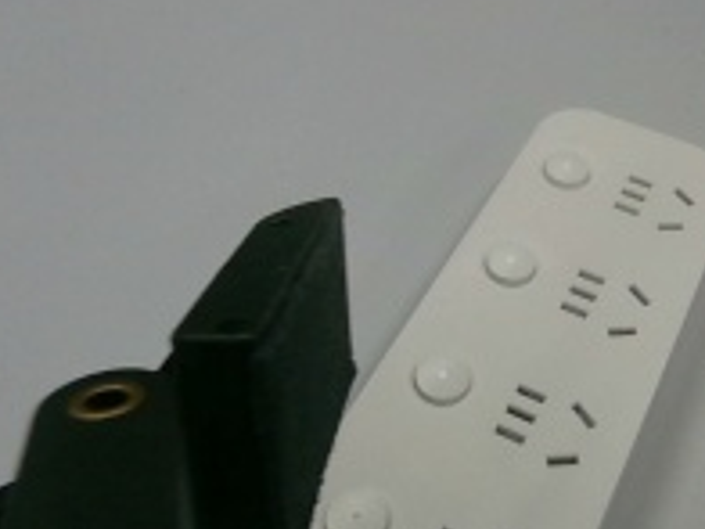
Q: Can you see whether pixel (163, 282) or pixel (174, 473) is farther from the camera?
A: pixel (163, 282)
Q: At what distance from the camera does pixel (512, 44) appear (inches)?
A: 13
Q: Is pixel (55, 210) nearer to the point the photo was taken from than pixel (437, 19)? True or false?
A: True.
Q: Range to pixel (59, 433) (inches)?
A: 3
